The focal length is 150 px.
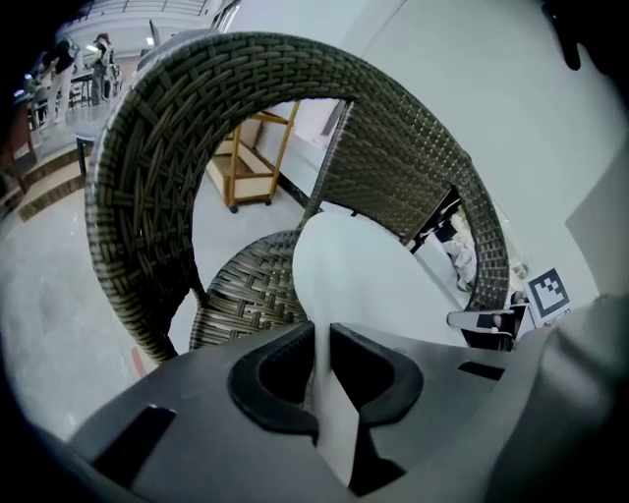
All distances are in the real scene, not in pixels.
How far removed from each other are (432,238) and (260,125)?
1380 millimetres

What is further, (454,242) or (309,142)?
(309,142)

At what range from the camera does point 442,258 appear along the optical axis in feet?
1.851

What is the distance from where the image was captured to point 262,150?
983 mm

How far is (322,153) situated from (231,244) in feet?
2.172

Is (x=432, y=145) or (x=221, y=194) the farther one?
(x=221, y=194)

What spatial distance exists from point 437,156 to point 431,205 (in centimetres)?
10.4

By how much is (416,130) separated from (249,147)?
1048mm

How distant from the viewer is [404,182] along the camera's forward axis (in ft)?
0.829

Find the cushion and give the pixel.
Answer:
[364, 276]

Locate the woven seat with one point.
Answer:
(246, 294)

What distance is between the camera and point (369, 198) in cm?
27.5

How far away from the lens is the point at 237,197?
663 millimetres

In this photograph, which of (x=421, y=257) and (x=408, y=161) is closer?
(x=408, y=161)

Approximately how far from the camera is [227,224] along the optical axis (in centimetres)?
62.9

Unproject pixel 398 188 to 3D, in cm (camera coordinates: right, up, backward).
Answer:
(15.9, 12.5, -26.0)

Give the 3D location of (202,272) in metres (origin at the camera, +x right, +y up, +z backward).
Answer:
(-0.423, -0.079, -0.465)

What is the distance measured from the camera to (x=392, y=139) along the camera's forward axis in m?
0.211

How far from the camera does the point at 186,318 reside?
0.364m
